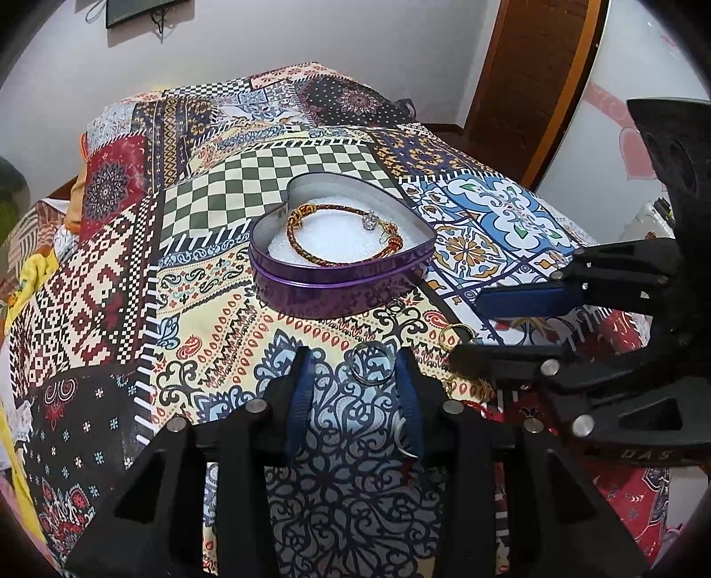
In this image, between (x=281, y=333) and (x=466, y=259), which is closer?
(x=281, y=333)

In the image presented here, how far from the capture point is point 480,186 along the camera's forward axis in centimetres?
24.9

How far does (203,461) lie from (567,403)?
0.118 m

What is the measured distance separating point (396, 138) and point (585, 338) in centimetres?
30.2

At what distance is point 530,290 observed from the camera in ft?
0.386

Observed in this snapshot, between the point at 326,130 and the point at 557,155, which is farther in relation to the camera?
the point at 557,155

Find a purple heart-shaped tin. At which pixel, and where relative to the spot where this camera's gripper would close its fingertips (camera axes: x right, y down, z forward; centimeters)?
(338, 285), offset (-0.8, -3.6, -0.6)

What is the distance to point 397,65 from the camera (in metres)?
1.261

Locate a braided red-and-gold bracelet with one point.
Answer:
[311,249]

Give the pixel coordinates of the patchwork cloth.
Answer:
(213, 222)

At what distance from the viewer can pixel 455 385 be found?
117 millimetres

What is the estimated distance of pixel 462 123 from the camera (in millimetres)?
1819

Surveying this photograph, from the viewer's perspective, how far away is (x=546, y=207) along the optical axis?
271 mm

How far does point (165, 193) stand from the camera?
0.184 meters

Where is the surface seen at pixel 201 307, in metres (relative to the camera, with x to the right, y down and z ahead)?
(-0.090, 0.012, 0.141)

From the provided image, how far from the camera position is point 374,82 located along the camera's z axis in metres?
1.315

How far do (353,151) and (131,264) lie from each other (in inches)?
9.01

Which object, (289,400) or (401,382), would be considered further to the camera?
(401,382)

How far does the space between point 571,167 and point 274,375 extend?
126.2 cm

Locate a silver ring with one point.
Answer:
[371, 360]

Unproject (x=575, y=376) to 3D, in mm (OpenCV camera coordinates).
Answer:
(76, 31, 68)
